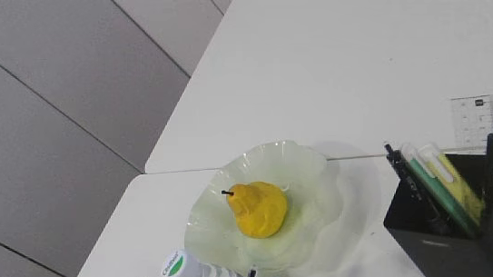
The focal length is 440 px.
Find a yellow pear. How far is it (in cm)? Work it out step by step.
Location: (258, 203)
Opposite edges: (248, 184), (272, 234)
Apparent size = √((272 − 248)² + (234 − 184)²) = 55 px
True size ≈ 7.1 cm
Distance from the camera = focal length × true size ÷ apparent size = 440 × 7.1 ÷ 55 = 56.8 cm
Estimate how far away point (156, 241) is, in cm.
76.5
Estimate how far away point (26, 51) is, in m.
1.28
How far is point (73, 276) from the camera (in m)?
1.36
